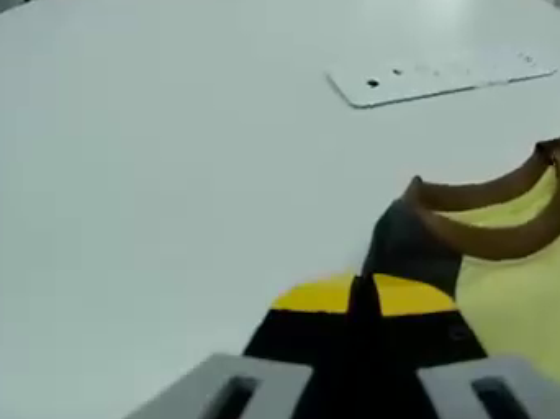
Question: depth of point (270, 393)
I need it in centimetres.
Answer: 6.5 centimetres

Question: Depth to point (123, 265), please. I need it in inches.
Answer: 6.7 inches

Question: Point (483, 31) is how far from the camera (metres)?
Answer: 0.369 metres

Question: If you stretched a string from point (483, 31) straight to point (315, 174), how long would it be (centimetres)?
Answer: 37.2 centimetres

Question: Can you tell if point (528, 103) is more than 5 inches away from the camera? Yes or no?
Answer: Yes

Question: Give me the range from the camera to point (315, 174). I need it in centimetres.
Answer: 21.0 centimetres

